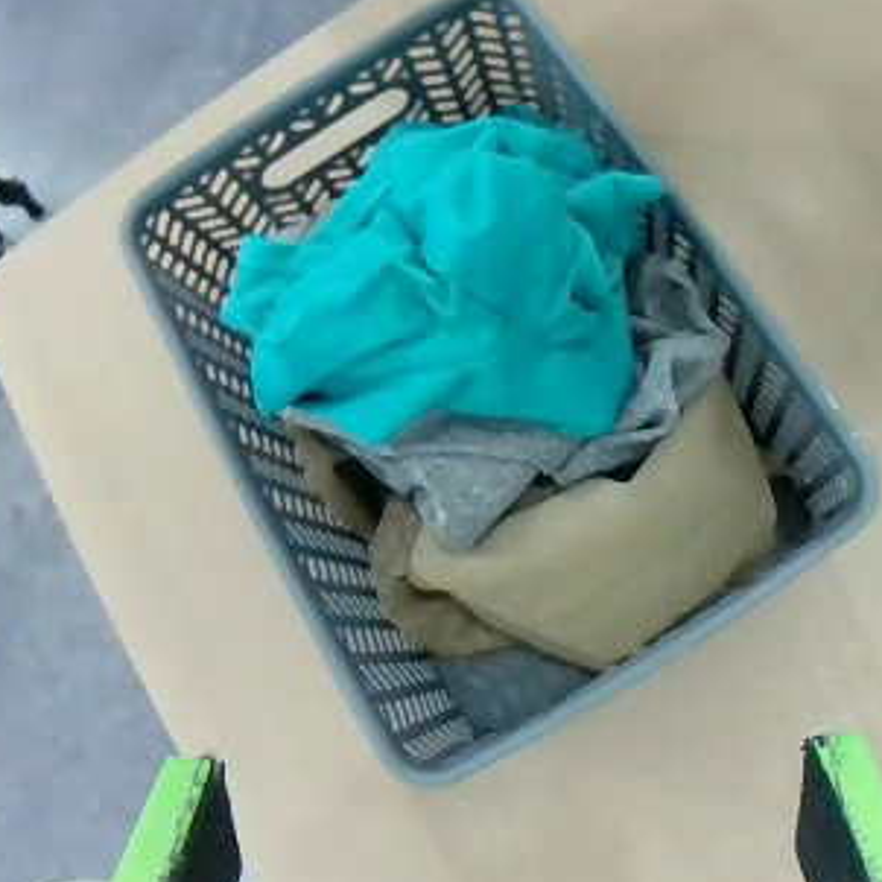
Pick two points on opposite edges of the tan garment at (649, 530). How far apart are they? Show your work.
Real span ≈ 13.7 cm
Edges: (482, 615), (763, 473)
Span in pixels = √((763 - 482)² + (615 - 473)²) = 315 px
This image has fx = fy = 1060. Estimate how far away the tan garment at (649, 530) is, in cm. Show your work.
Distance = focal length × real span / span in pixels = 1060 × 13.7 / 315 = 46.1 cm
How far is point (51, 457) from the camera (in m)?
0.60
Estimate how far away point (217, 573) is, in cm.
56.1
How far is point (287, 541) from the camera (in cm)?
43.1
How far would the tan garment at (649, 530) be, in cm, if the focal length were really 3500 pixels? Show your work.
Distance = focal length × real span / span in pixels = 3500 × 13.7 / 315 = 152.2 cm
